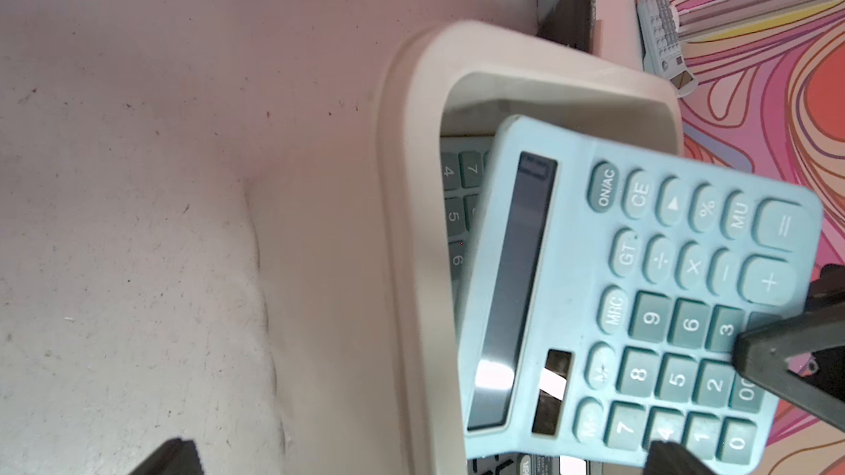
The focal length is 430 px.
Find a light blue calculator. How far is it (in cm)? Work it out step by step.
Position in the image: (634, 252)
Opposite edges: (588, 459), (664, 154)
Apparent span = sqrt((664 - 588)**2 + (459 - 154)**2) = 314 px
Real span ~ 12.0 cm
Distance = focal length * real span / apparent span = 430 * 12.0 / 314 = 16.4 cm
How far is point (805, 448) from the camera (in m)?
0.574
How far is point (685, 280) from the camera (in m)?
0.171
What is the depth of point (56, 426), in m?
0.156
